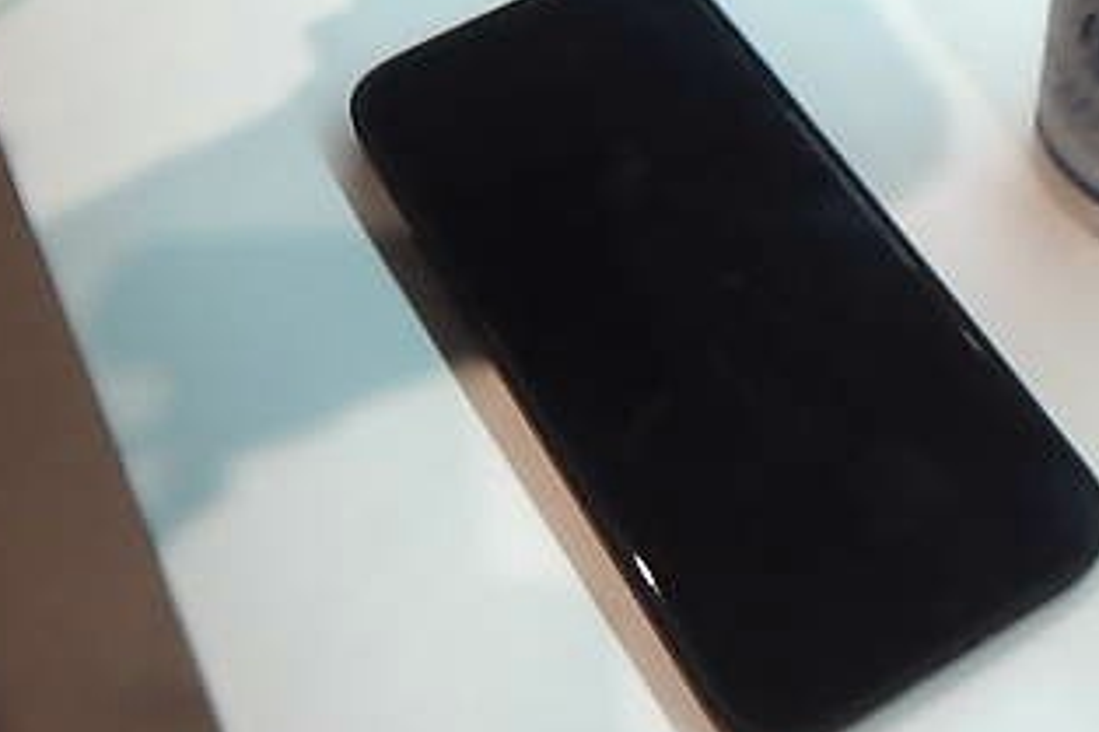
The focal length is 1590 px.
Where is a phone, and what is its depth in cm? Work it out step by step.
Position in the image: (722, 337)
Edges: (512, 463), (893, 221)
Apparent size = √((893 − 512)² + (463 − 221)²) = 451 px
Actual size ≈ 8.8 cm
Depth = focal length × actual size ÷ apparent size = 1590 × 8.8 ÷ 451 = 31.0 cm
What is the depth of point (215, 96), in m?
0.348
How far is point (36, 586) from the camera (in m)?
1.083
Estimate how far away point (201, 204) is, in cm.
33.3
